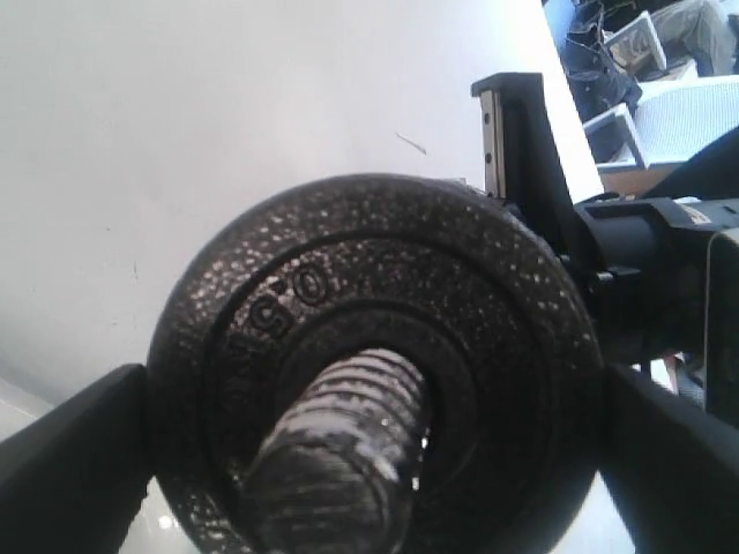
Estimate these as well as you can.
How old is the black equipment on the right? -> Can't tell from the photo.
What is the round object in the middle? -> It is a dark weight plate.
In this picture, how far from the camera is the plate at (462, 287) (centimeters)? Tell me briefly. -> 11.0cm.
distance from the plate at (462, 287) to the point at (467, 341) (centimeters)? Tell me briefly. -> Around 1.1cm, point to point.
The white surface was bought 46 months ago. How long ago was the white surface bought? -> 46 months ago.
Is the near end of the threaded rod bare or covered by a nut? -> The near end of the rod is bare.
